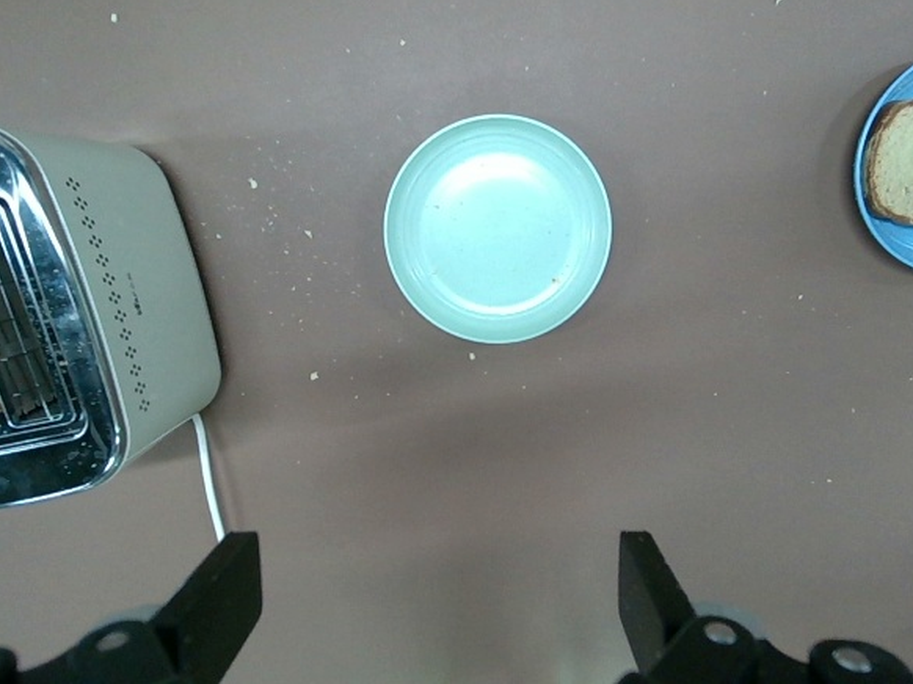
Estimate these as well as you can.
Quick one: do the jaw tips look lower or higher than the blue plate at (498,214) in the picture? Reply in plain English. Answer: The jaw tips are lower in the picture.
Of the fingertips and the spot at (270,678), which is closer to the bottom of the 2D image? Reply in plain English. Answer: The spot at (270,678) is nearer the bottom of the 2D image than the fingertips.
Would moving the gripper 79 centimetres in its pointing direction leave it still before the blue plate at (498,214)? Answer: nope
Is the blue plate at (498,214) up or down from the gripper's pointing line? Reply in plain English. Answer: In the gripper's frame, pointing straight at the blue plate at (498,214) requires the gripper to move up.
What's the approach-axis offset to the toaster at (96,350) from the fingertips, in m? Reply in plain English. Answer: The approach-axis offset between the TCP and the toaster at (96,350) is 0.231 metres.
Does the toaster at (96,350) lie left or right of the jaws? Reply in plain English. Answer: The lateral correction needed for the toaster at (96,350) is to the left.
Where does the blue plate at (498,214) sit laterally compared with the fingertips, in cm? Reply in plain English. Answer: Taken left-right from the claw, the blue plate at (498,214) is located 2.5 centimetres right.
